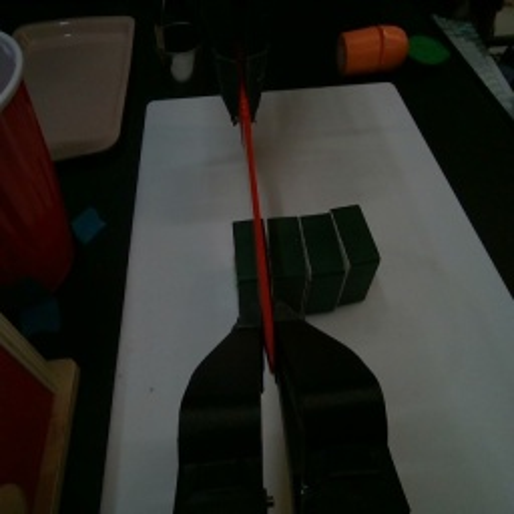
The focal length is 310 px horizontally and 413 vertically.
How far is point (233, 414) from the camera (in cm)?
7.1
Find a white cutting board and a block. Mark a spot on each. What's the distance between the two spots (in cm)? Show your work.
White cutting board: pixel (434, 326), depth ≈ 21.1 cm
Block: pixel (360, 249), depth ≈ 19.2 cm
Gap across the image ≈ 7.0 cm
Depth gap = 21.1 − 19.2 = 1.9 cm
Straight-line distance = √(gap across the image² + depth gap²) = √(7.0² + 1.9²) = 7.3 cm
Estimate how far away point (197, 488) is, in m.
0.067
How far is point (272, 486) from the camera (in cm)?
16.5
